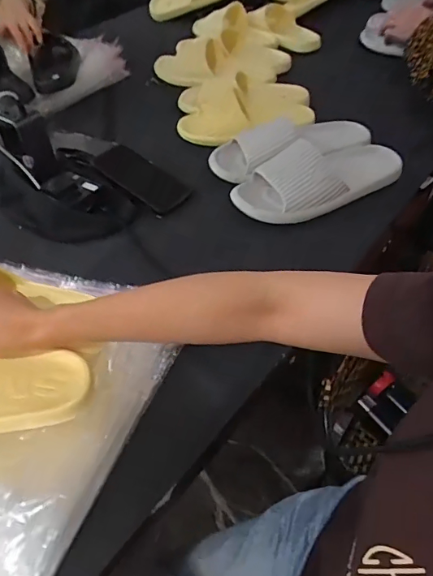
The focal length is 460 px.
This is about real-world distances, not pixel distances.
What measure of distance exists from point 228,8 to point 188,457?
1.21 meters

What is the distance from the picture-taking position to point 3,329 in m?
0.41

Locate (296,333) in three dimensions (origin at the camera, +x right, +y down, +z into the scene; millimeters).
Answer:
(72, 41, 411)

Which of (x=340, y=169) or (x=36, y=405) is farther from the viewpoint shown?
(x=340, y=169)

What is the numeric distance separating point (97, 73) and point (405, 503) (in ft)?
3.54

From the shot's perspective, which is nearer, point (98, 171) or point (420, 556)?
point (420, 556)

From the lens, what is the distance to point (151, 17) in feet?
4.60

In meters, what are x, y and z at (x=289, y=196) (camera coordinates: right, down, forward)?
(0.108, -0.135, 0.678)

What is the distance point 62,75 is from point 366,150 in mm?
641

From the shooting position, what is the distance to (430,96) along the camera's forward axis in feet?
3.19

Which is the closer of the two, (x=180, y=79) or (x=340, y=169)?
(x=340, y=169)

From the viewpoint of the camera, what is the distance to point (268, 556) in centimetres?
57.6

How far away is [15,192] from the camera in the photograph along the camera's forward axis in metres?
0.72

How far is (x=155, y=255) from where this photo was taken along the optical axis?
26.82 inches

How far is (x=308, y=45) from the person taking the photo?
3.847 feet

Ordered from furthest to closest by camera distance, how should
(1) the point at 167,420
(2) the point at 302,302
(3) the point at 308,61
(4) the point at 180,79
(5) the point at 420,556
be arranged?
(3) the point at 308,61 → (4) the point at 180,79 → (1) the point at 167,420 → (2) the point at 302,302 → (5) the point at 420,556

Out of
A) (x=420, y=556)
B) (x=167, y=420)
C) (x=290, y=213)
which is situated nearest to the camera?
(x=420, y=556)

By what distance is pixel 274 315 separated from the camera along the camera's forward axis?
0.41 metres

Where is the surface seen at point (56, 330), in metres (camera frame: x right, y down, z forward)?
(-0.148, 0.039, 0.423)

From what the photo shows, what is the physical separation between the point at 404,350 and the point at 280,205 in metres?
0.39

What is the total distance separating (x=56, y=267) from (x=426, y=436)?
1.705 ft

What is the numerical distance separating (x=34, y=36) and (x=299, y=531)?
40.03 inches

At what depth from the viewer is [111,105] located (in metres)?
0.92
